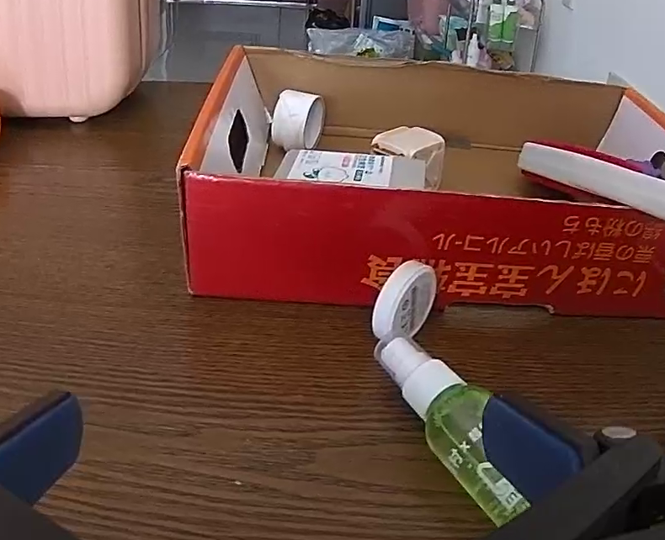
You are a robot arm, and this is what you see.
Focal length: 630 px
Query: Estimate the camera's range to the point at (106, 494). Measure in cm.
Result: It's about 21.4 cm away.
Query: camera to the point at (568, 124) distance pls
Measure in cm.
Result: Around 50.1 cm.
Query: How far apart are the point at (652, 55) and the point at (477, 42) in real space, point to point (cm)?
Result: approx 77.4 cm
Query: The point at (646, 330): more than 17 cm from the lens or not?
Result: yes
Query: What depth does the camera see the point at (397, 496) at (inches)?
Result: 9.0 in.
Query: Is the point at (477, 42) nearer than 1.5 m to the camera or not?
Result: no
